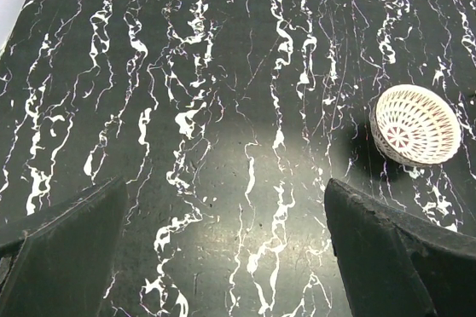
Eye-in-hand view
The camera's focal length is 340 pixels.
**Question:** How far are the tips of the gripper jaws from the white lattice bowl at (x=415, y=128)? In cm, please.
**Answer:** ~40.2 centimetres

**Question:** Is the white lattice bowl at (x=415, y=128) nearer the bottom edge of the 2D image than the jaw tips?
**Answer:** no

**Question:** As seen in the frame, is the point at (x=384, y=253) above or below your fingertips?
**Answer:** below

